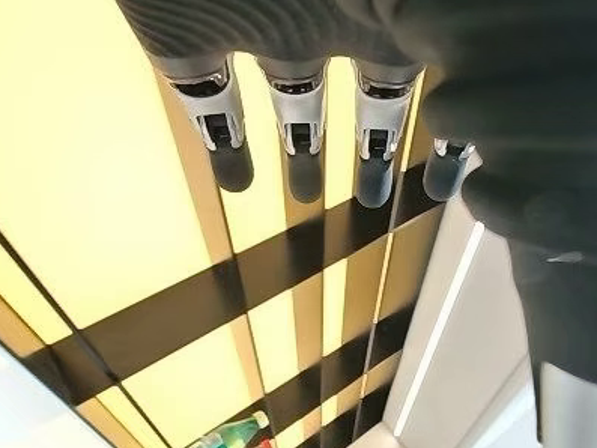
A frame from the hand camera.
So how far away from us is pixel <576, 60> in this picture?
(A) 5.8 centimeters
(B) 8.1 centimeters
(A)
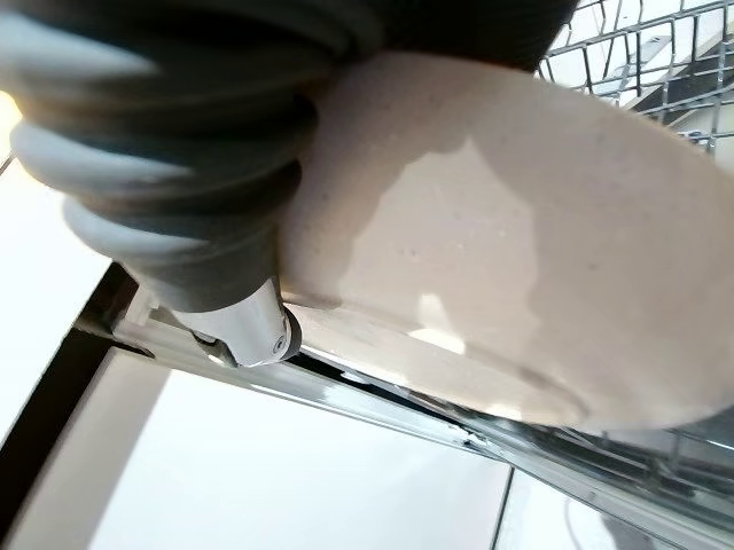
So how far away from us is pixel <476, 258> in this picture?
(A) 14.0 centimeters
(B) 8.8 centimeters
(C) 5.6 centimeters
(B)
